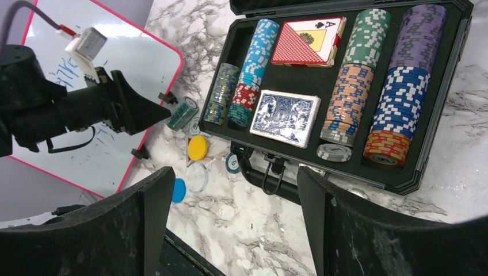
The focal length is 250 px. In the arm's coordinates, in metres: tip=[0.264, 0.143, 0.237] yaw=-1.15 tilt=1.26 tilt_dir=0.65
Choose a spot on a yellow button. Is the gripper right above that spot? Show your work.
Yellow button: at (197, 145)
Spot straight below the gripper: (345, 197)
Gap right in the image: about -0.260 m
Gap up in the image: about 0.113 m
Image right, in the arm's axes = (cos(yaw), sin(yaw)) = (cos(-1.15), sin(-1.15)) = (0.408, -0.913)
Image up, in the arm's axes = (-sin(yaw), cos(yaw)) = (0.913, 0.408)
Move = gap right * image right + gap up * image up = -0.260 * (0.408, -0.913) + 0.113 * (0.913, 0.408) = (-0.003, 0.283) m
Target = tip + move = (0.264, 0.143) + (-0.003, 0.283) = (0.261, 0.426) m
Distance to move = sqrt((-0.003)^2 + 0.283^2) = 0.283 m
Lined up (within 0.02 m)? 0.283 >= 0.02, so no
